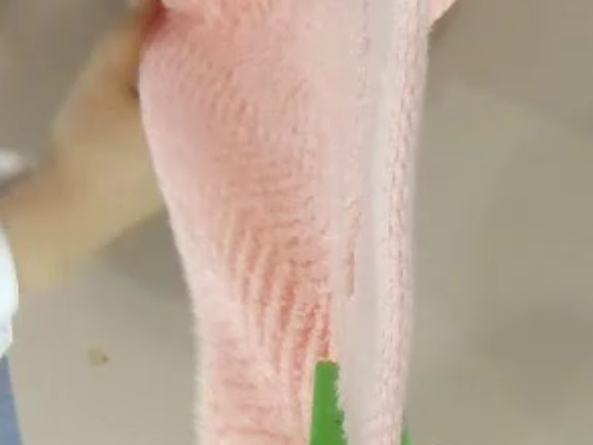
Query: What depth does the camera see the spot at pixel (561, 300) at?
Result: About 50.2 centimeters.
Query: From this vantage point, how far off is the spot at pixel (49, 367)?
Result: About 63.3 centimeters.
Query: Please identify which of the spot at pixel (488, 348) and the spot at pixel (21, 332) is nearest the camera.
Result: The spot at pixel (488, 348).
Query: camera to the spot at pixel (17, 357) distance pls
Result: About 64.0 centimeters.
Query: Give an estimate of the distance between the spot at pixel (17, 357) and the spot at pixel (49, 367).
Result: About 3.6 centimeters.
Query: What's the camera depth reading for the spot at pixel (430, 179)?
Result: About 50.5 centimeters.
Query: Taking 33 centimeters as the threshold, is the spot at pixel (571, 17) beyond it from the camera?
Result: Yep.
Query: Estimate the real-world distance between the spot at pixel (561, 300) and the spot at pixel (21, 332).
Result: About 46.1 centimeters.
